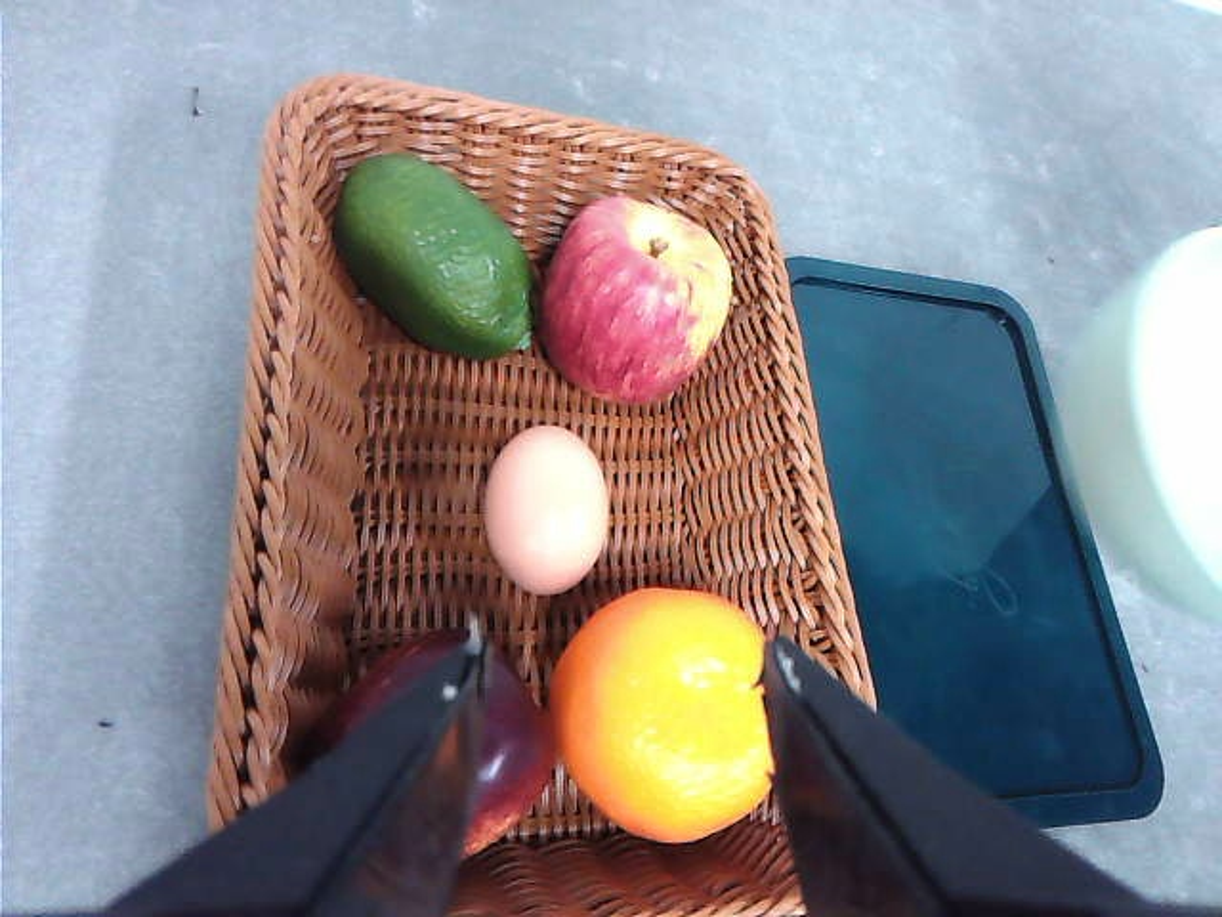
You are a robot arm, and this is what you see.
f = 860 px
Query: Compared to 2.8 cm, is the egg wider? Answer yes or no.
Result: Yes
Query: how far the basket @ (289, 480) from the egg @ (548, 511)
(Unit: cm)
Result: Roughly 8.1 cm
